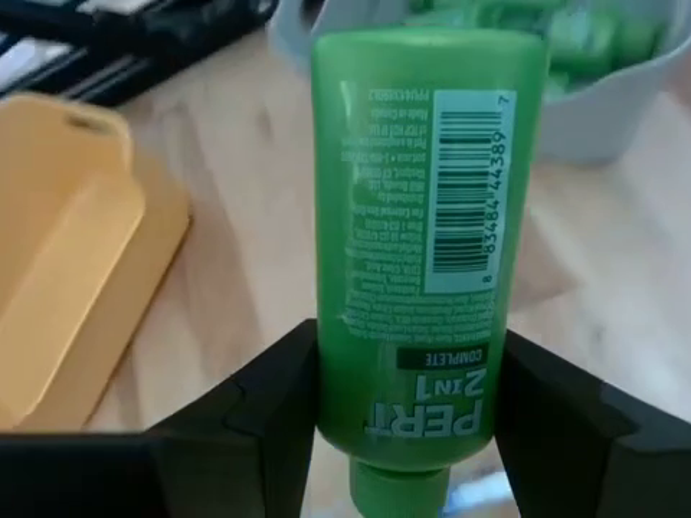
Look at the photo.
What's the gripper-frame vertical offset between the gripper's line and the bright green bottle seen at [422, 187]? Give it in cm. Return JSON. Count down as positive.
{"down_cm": -4.1}
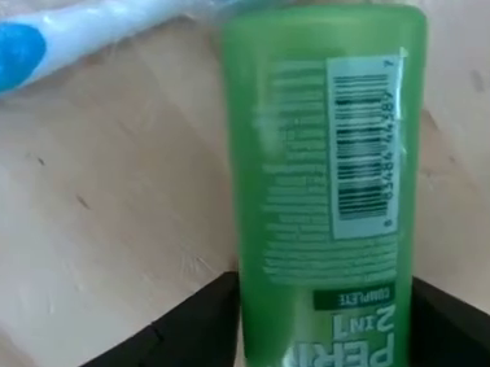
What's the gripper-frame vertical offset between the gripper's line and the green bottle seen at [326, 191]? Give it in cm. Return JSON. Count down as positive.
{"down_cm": -3.4}
